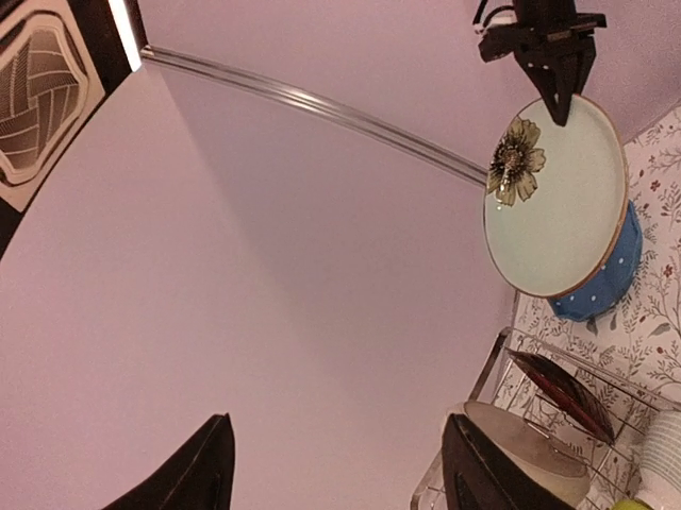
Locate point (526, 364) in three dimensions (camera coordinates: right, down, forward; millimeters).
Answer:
(179, 109, 301)

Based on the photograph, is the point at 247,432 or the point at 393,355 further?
the point at 393,355

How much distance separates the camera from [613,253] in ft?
1.283

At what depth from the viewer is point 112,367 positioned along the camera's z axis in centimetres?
48.5

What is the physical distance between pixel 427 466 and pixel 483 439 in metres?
0.560

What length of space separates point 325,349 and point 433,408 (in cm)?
21.2

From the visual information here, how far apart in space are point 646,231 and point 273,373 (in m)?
0.569

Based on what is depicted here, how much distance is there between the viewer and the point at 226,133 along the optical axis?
65.5 centimetres

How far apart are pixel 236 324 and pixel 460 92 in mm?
532

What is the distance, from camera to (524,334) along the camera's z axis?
55.0 centimetres

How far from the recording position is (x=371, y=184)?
0.674m

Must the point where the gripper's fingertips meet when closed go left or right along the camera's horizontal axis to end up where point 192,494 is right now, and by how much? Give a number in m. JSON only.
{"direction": "left", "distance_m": 0.032}

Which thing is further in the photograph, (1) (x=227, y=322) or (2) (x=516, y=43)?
(1) (x=227, y=322)

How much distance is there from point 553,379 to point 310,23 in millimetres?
608

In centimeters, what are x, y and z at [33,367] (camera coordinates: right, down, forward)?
(-51.6, 19.9, 44.5)

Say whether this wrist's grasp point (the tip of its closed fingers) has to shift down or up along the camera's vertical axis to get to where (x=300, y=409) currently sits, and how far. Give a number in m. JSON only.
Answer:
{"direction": "down", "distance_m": 0.195}

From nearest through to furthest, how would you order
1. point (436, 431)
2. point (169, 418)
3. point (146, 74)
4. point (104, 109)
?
point (169, 418), point (436, 431), point (104, 109), point (146, 74)

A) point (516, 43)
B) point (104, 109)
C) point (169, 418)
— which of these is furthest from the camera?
point (104, 109)

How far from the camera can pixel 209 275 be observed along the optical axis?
0.565 metres

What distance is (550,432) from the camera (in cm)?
38.5

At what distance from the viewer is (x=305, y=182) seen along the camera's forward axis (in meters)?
0.650

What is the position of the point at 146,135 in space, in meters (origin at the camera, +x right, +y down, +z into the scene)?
(-0.374, -0.225, 0.621)

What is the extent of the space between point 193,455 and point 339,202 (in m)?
0.596

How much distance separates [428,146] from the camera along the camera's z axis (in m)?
0.703

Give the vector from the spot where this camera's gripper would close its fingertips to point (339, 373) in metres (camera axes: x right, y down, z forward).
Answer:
(0.004, 0.143, 0.459)

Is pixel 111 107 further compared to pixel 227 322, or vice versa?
pixel 111 107

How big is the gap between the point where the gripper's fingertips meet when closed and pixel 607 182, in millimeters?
284
